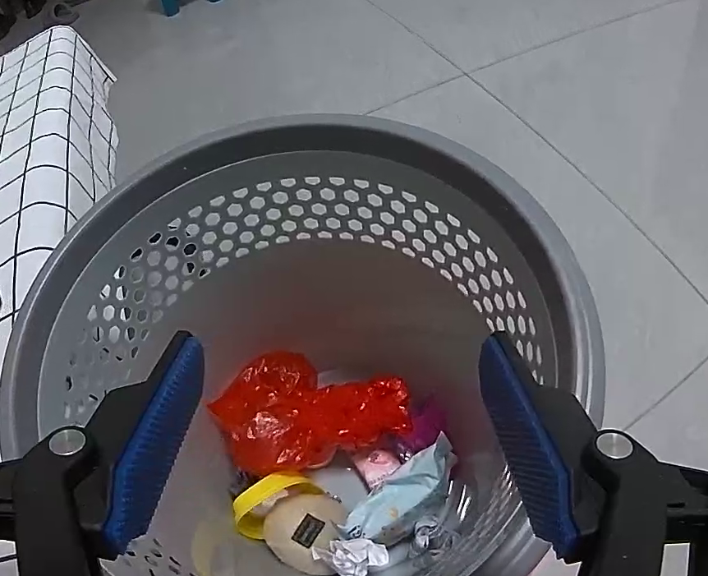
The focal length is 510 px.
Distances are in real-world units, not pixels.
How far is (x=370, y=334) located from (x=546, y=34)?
1.04 meters

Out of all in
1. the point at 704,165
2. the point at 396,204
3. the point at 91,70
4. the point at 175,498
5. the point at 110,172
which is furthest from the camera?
the point at 704,165

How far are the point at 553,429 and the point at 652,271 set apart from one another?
727 mm

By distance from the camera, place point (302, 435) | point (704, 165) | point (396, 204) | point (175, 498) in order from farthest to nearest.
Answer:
point (704, 165)
point (302, 435)
point (175, 498)
point (396, 204)

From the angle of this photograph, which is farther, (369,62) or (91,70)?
(369,62)

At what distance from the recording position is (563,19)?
1.08 meters

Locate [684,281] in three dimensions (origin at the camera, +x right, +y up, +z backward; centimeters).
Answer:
(50.5, -0.5, -65.4)

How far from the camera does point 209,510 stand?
0.35 m

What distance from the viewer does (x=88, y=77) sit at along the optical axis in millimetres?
482

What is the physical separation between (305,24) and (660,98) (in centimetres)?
93.2

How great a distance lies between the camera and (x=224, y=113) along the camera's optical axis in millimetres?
1070

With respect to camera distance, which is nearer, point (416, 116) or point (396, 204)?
point (396, 204)

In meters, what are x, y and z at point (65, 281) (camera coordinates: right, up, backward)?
(-0.150, 0.000, -0.233)

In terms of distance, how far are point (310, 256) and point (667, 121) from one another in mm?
885

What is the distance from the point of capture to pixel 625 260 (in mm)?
697

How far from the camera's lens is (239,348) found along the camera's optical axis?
1.236 ft

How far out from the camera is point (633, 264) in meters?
0.69

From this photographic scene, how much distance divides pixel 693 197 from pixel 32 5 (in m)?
2.87

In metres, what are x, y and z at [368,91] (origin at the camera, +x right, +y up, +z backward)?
(0.032, 0.416, -1.018)

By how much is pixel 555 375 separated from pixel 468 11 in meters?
1.24

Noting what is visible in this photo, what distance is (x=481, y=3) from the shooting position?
1.17 metres

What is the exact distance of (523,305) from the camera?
0.23 metres

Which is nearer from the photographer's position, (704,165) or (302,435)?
(302,435)
